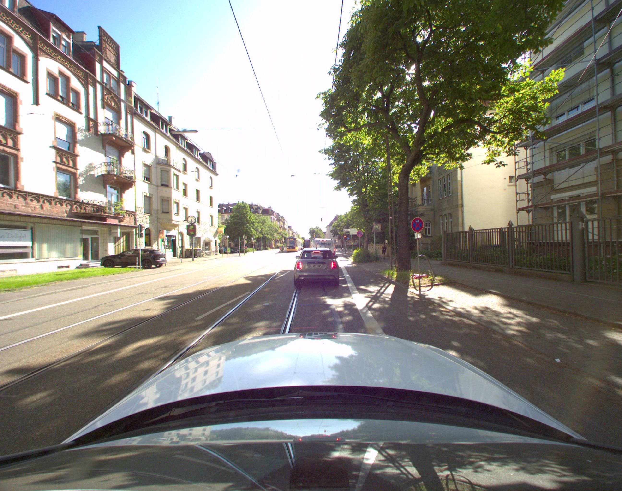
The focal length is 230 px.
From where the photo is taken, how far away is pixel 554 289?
257 inches

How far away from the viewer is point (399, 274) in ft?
33.1

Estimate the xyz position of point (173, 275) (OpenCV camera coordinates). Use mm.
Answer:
(-8405, 1825, 13833)

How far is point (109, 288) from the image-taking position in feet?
32.2

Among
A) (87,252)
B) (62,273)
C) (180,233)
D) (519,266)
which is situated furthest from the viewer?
(180,233)

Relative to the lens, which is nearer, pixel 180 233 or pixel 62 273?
pixel 62 273

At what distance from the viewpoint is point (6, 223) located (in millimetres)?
13991

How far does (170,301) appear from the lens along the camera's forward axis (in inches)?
266

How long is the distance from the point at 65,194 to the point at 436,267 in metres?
26.1

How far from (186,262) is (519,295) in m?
26.4

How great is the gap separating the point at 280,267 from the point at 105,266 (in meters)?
13.2

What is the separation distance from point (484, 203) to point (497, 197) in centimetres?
141

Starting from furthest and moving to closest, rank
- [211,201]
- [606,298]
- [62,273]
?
[211,201], [62,273], [606,298]

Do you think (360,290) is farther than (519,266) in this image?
No

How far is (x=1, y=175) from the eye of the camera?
50.7ft

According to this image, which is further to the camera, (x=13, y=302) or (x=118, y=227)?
(x=118, y=227)

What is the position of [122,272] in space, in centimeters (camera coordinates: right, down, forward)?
(-1213, 179, 1466)

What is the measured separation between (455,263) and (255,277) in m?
11.3

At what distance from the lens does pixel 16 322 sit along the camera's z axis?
5203 mm

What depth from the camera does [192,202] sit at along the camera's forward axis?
3493 cm

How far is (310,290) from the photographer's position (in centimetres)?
774

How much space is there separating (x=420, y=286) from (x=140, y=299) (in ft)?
30.9

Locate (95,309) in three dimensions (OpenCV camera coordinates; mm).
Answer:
(-5743, 1689, 6085)
